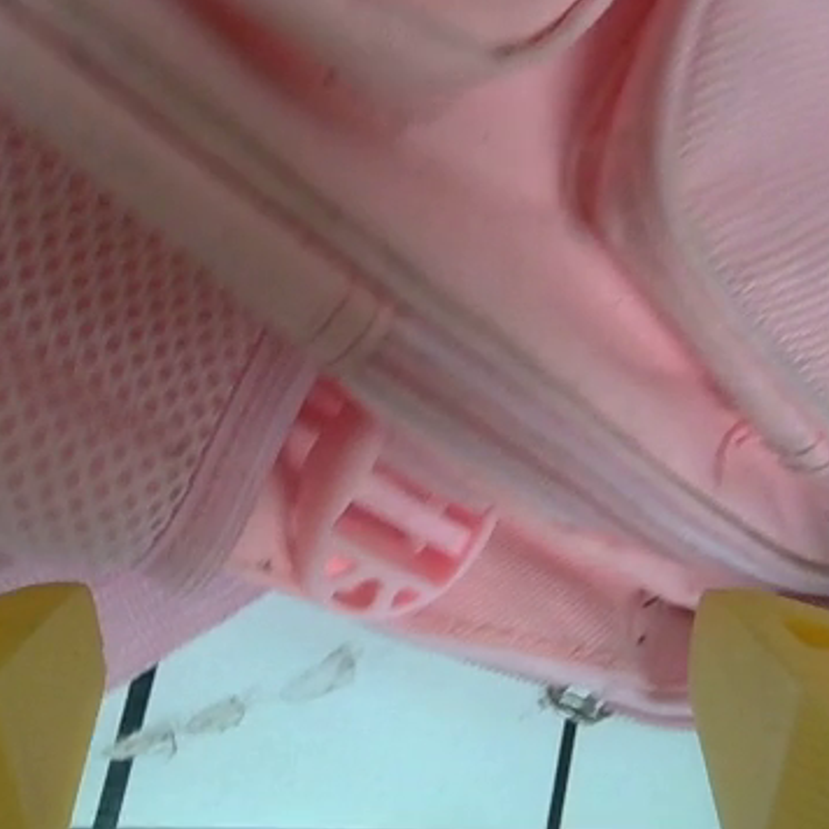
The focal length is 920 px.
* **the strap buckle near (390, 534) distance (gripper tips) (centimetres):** 5
